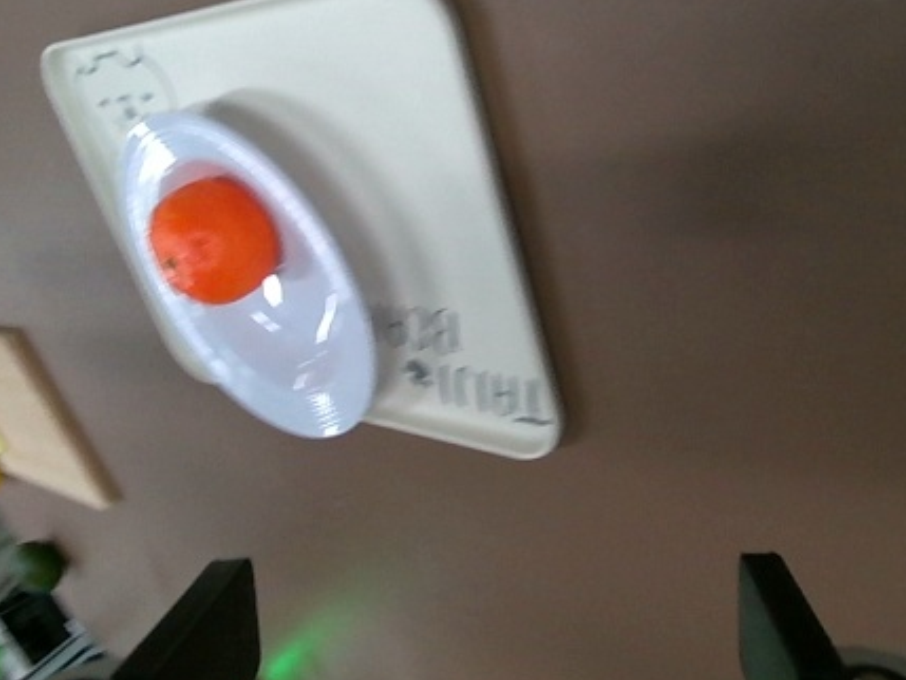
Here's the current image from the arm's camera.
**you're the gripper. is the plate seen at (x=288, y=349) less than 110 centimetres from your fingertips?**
Yep.

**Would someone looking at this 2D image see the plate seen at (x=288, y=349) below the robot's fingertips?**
Nope.

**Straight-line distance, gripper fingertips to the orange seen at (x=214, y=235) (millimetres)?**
~352 millimetres.

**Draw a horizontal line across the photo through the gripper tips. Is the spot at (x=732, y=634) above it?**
Nope.

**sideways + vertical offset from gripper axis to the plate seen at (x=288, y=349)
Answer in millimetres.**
Left by 169 millimetres; down by 42 millimetres.

